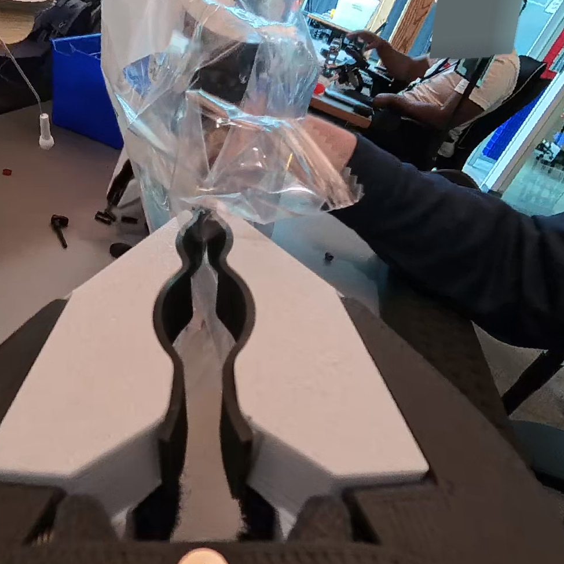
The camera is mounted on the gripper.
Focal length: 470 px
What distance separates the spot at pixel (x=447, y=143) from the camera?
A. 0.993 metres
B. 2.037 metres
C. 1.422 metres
B. 2.037 metres
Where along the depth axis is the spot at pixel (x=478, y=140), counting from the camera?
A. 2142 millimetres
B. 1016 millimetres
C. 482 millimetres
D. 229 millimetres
A. 2142 millimetres
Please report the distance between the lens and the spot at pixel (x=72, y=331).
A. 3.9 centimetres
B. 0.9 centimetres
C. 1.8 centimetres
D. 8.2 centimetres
D. 8.2 centimetres
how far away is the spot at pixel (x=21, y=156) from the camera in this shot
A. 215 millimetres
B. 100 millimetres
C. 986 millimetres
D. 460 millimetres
D. 460 millimetres
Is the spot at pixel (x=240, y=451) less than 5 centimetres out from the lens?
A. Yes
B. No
B. No
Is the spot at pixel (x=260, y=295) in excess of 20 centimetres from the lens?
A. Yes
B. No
B. No
